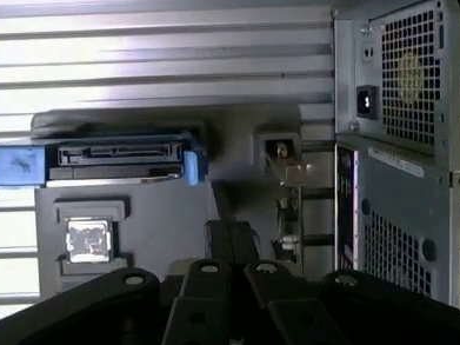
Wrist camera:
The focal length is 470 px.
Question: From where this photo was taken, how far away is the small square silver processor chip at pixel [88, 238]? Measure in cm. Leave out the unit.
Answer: 36.3

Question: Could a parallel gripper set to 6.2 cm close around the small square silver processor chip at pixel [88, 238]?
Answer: Yes

